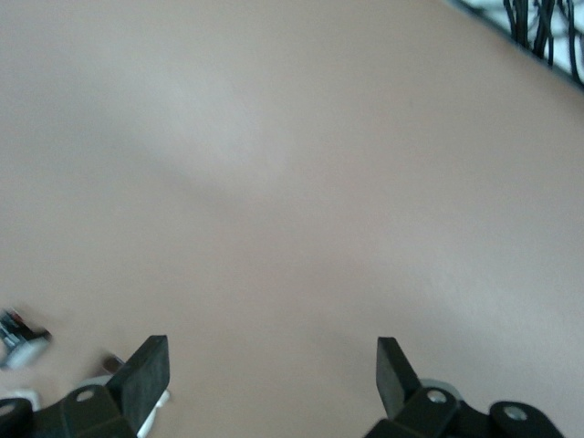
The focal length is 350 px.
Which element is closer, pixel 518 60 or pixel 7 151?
pixel 518 60

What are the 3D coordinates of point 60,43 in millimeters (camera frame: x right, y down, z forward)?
(-282, -217, 423)

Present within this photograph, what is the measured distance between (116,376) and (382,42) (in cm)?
41.9

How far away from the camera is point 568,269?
0.408 meters

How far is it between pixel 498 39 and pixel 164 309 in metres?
0.504

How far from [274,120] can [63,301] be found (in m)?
0.345

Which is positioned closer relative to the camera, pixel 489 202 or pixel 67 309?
pixel 489 202

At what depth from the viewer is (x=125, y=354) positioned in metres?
0.440

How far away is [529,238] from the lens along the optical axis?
40.8 centimetres

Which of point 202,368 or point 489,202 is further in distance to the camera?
point 202,368

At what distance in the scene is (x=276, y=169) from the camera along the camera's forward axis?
0.418 meters

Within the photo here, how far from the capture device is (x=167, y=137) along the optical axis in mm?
423

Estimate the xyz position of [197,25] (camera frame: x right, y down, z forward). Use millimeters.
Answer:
(-115, -233, 414)

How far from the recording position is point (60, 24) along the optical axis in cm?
42.2

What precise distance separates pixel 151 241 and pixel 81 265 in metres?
0.095

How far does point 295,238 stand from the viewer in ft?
1.383

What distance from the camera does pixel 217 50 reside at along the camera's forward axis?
414 mm

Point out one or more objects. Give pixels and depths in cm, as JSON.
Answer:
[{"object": "bare table", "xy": [292, 182], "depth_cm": 41.8}]
